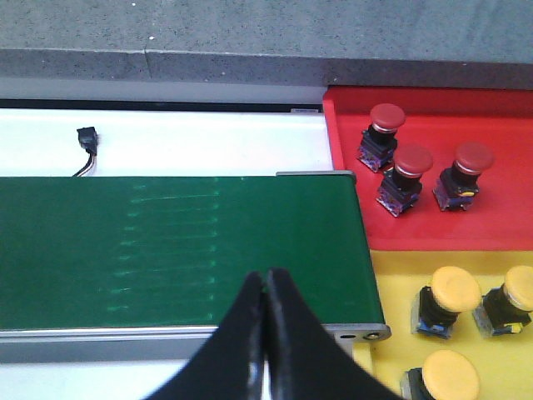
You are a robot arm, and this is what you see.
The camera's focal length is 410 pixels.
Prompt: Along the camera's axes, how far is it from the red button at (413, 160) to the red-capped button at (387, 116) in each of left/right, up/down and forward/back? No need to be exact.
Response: left by 1 cm, up by 5 cm, forward by 4 cm

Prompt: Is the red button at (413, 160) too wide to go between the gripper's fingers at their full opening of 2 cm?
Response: yes

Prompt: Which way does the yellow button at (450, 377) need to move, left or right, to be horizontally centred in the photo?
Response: left

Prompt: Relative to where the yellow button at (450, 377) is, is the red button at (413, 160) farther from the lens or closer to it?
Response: farther

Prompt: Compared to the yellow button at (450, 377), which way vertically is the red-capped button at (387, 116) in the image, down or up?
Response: up

